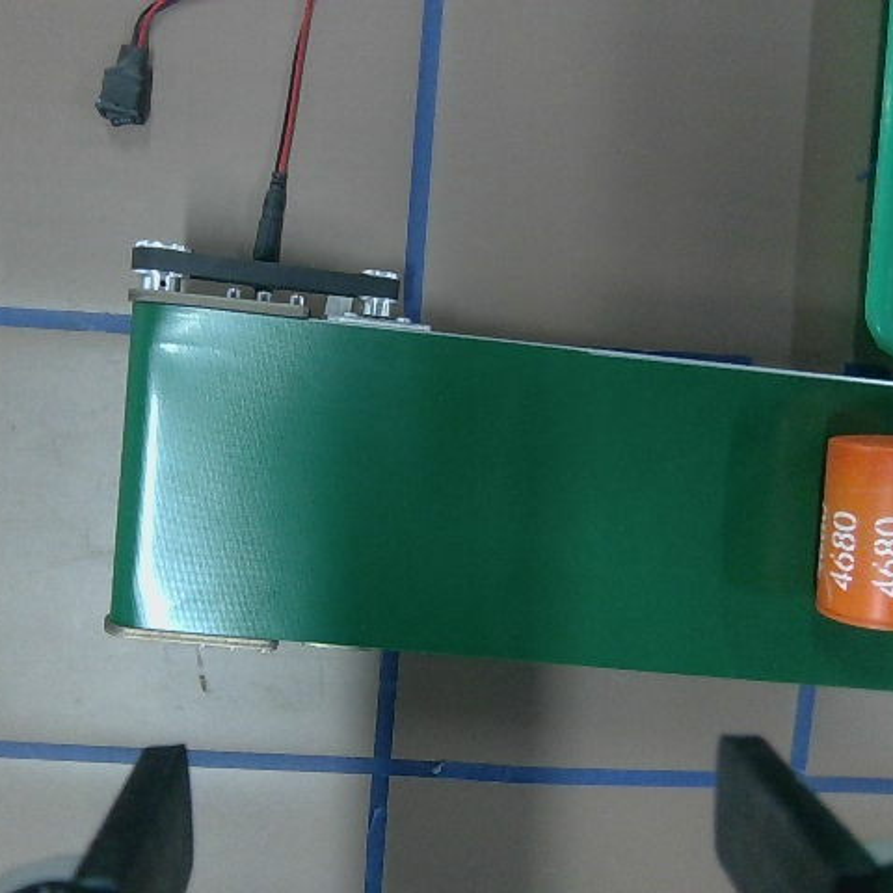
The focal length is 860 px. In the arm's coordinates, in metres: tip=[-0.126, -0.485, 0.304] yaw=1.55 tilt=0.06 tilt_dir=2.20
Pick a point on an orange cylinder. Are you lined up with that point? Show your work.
Orange cylinder: pixel (884, 482)
Going straight down, the gripper lands at: (385, 536)
Gap right in the picture: about 0.217 m
Gap up in the picture: about 0.022 m
Picture right, in the arm's axes = (cos(yaw), sin(yaw)) = (cos(1.55), sin(1.55)) = (0.021, 1.000)
Picture up, in the arm's axes = (-sin(yaw), cos(yaw)) = (-1.000, 0.021)
Move = gap right * picture right + gap up * picture up = 0.217 * (0.021, 1.000) + 0.022 * (-1.000, 0.021) = (-0.017, 0.217) m
Goal = tip + move = (-0.126, -0.485) + (-0.017, 0.217) = (-0.143, -0.268) m
Distance to move = sqrt((-0.017)^2 + 0.217^2) = 0.218 m
Lined up (within 0.02 m)? 0.218 >= 0.02, so no
